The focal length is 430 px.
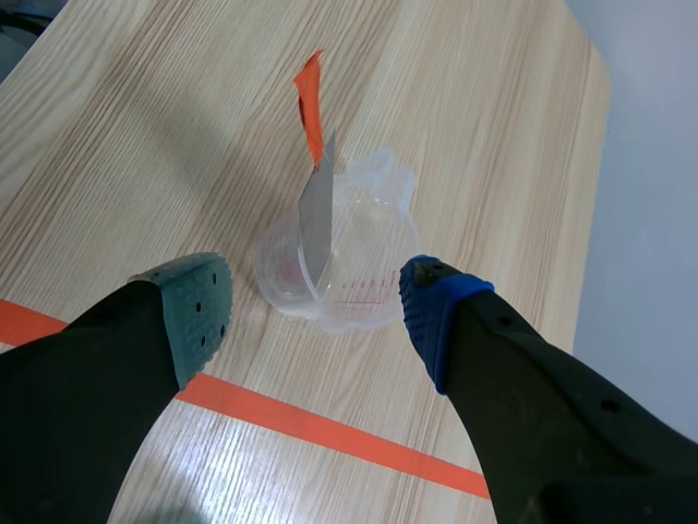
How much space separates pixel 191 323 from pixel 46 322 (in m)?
0.171

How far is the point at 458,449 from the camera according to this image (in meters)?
0.407

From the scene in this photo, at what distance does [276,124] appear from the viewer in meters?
0.329

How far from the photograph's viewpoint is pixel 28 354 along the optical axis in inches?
2.81

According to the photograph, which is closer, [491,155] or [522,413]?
[522,413]

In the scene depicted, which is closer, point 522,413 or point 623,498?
point 623,498

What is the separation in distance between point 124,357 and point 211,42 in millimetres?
284

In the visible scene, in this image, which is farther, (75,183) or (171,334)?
(75,183)

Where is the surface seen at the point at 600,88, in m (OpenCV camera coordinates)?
(0.379, -0.264, 0.654)

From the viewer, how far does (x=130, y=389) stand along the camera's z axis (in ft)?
0.310

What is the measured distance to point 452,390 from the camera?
4.70 inches

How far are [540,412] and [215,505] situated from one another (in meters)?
0.269

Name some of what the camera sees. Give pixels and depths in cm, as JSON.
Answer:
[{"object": "cup", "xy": [346, 259], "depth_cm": 35.3}]

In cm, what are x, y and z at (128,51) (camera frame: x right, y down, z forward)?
(-14.7, -13.4, 27.2)

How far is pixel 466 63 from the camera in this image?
0.470 m

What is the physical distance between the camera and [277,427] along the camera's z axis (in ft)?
1.003

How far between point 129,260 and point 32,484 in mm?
213

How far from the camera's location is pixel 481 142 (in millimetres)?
470
